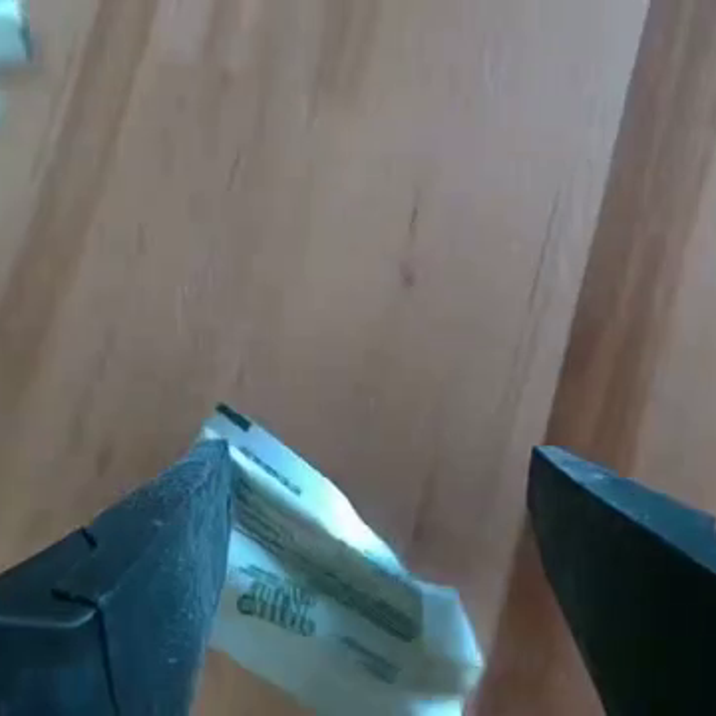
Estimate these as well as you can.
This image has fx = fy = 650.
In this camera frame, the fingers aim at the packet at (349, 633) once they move down.
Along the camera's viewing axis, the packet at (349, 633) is 11 cm out.
